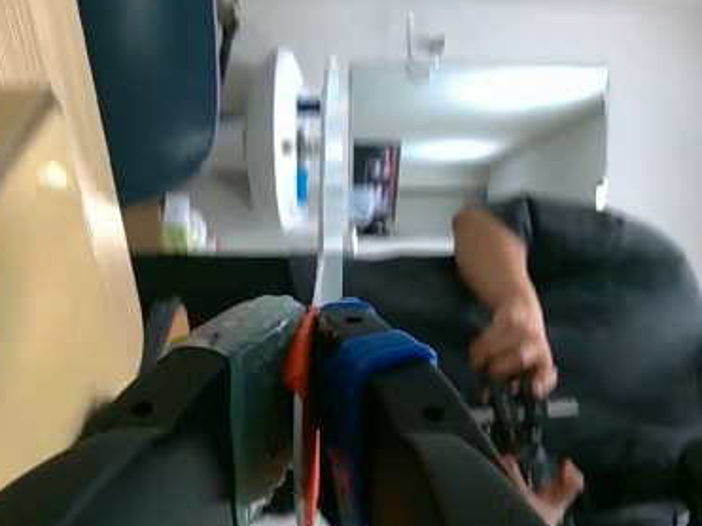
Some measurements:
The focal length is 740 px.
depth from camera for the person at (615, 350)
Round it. 1.0 m.
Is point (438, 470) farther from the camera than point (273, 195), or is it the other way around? Point (273, 195).
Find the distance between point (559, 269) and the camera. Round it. 1.1 m.
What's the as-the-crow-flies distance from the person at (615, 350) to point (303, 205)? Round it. 1.6 m.
